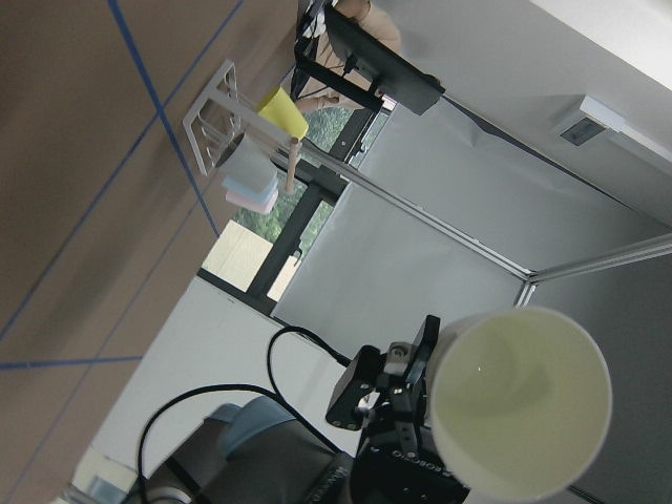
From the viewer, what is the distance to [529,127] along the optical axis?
2980 millimetres

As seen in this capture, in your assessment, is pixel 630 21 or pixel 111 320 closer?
pixel 111 320

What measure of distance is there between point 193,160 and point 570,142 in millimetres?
2504

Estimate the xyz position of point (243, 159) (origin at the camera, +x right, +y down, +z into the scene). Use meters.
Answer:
(-0.149, -0.153, 0.778)

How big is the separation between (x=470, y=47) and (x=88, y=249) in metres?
2.485

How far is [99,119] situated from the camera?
0.554 m

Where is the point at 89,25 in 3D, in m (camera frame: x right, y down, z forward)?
(-0.232, -0.216, 0.457)

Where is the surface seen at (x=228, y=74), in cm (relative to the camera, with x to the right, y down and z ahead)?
(-18.5, -31.0, 83.6)

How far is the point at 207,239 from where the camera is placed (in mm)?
1325

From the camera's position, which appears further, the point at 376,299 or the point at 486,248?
the point at 376,299

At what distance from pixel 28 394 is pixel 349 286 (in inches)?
82.90

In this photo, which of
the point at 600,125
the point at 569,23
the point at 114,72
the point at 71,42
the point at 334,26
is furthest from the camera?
the point at 600,125

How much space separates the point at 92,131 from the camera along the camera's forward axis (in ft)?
1.822

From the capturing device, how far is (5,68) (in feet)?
1.288

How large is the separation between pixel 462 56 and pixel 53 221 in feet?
8.607

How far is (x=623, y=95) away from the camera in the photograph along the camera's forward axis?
2.382 m

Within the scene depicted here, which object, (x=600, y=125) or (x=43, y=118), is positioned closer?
(x=43, y=118)

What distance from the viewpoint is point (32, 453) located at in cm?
91.7

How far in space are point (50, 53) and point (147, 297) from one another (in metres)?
0.744

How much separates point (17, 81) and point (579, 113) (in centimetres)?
268.8

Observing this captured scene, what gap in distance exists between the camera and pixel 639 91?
2308mm

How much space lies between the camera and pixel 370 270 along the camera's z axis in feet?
9.295

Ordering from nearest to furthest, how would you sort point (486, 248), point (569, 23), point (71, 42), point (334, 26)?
point (71, 42) < point (334, 26) < point (486, 248) < point (569, 23)
